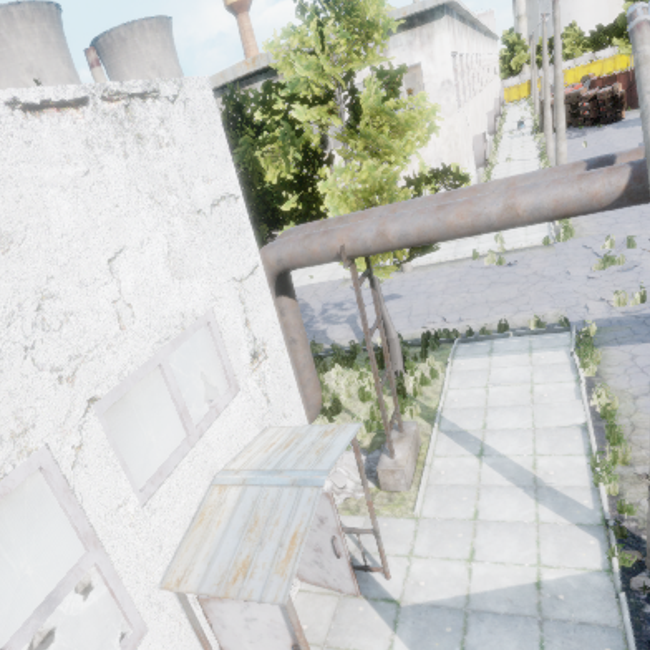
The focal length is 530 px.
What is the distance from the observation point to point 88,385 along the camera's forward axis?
501 centimetres

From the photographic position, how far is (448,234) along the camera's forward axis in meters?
8.72

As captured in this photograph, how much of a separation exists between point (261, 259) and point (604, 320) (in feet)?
35.8

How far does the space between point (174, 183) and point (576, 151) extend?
41.5m

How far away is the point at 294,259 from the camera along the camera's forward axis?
9532 mm

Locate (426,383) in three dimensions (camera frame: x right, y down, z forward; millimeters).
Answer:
(2706, 1684, 14731)

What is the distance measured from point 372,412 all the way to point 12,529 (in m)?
8.90

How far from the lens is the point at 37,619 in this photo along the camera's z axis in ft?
13.2

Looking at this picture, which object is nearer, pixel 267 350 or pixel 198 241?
pixel 198 241

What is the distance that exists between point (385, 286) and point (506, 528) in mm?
15723

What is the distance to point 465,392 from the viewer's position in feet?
45.9

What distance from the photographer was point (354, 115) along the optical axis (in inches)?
565

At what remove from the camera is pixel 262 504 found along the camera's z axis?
6.11m

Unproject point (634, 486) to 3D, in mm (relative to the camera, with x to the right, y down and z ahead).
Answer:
(5357, 2892, 9617)

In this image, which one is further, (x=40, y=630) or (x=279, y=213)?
(x=279, y=213)

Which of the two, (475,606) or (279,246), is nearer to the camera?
(475,606)

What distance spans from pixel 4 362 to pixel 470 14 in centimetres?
3822

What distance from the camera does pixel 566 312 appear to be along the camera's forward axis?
17.1 metres

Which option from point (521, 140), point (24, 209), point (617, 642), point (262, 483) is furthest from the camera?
point (521, 140)

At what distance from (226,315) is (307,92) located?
763cm

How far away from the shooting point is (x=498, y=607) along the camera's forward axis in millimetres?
7747

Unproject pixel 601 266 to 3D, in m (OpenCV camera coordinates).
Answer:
(9.16, -1.78, 19.58)

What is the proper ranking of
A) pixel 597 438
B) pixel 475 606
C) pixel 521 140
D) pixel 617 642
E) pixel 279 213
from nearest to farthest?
1. pixel 617 642
2. pixel 475 606
3. pixel 597 438
4. pixel 279 213
5. pixel 521 140
